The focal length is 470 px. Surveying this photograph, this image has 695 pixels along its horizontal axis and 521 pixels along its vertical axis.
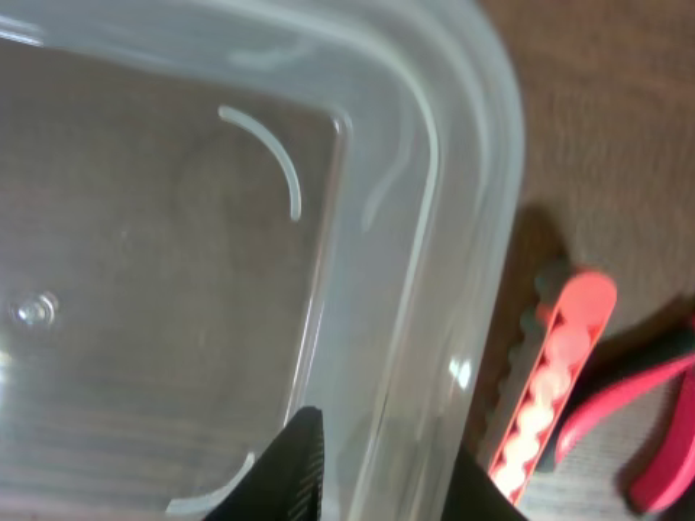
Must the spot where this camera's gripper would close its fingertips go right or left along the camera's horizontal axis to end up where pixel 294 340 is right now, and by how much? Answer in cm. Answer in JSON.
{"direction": "left", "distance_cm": 2.1}

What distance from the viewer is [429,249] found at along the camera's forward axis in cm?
15.5

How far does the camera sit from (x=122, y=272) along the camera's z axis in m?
0.15

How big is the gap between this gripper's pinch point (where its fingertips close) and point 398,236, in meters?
0.07

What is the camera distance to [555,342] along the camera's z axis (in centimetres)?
14.4

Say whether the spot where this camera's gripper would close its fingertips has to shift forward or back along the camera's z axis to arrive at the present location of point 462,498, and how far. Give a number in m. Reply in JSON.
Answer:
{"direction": "back", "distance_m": 0.035}

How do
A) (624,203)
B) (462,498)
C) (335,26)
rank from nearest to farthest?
(462,498) → (335,26) → (624,203)

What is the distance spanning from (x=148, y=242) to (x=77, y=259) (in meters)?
0.02

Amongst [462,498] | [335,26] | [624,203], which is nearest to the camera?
[462,498]

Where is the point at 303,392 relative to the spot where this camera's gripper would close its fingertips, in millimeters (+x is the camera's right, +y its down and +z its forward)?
(-19, 13, 74)

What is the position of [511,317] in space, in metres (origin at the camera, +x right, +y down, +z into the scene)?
(0.058, 0.020, 0.165)

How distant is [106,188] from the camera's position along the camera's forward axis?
14.4cm

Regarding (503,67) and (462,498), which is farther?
(503,67)

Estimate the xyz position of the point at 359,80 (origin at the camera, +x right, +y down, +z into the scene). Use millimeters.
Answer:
(4, -53, 138)

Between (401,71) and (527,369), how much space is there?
0.10 meters

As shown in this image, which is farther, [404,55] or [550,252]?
[550,252]

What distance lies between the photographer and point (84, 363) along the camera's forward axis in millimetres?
160

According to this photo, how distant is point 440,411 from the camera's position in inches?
6.78

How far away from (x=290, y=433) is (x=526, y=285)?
112 mm

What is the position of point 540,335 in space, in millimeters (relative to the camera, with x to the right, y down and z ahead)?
(61, 24, 147)

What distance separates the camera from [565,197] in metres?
0.15

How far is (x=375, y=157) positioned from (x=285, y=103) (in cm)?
3.1

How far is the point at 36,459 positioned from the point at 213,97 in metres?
0.14

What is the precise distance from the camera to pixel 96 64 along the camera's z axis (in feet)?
0.44

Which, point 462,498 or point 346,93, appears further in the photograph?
point 346,93

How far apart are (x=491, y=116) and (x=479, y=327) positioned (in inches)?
2.81

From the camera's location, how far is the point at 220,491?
17.9 centimetres
